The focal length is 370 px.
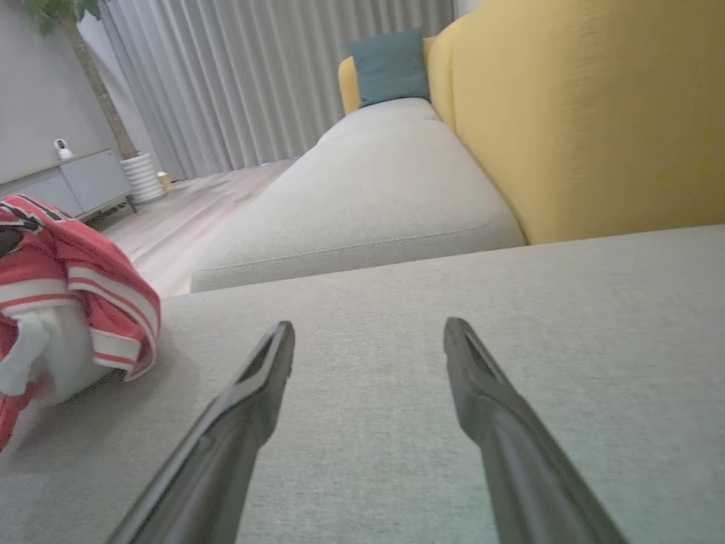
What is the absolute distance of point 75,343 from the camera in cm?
24.4

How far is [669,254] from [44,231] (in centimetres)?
46.4

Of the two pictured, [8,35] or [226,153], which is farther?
[226,153]

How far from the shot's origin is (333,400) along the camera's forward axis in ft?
0.718

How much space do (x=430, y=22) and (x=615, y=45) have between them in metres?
3.361

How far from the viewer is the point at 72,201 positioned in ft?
7.907

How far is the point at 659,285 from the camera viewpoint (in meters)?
0.263

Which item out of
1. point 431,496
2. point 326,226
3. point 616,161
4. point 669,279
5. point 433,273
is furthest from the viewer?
point 326,226

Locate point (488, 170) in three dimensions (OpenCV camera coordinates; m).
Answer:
(0.269, -0.215, 0.810)

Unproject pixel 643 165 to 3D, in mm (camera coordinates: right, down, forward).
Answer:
(315, -120, 419)

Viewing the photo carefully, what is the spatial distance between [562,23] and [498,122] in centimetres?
29.5

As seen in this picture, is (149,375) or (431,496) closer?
(431,496)

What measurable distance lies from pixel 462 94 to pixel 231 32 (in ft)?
9.726

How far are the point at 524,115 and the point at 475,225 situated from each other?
169 mm

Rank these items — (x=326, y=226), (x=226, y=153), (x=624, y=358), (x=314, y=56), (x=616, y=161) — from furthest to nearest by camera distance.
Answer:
(x=226, y=153), (x=314, y=56), (x=326, y=226), (x=616, y=161), (x=624, y=358)

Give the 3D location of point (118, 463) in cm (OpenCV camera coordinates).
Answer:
(-14.6, 11.4, 21.1)

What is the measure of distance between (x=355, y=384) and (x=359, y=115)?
82.83 inches

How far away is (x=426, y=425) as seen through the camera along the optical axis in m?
0.190

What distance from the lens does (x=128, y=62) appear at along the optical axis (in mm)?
3439

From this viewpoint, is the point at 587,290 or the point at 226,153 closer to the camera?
the point at 587,290

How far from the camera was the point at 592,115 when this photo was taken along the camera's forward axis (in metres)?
0.416

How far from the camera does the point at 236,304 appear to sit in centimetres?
37.3

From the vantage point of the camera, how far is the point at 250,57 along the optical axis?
133.27 inches
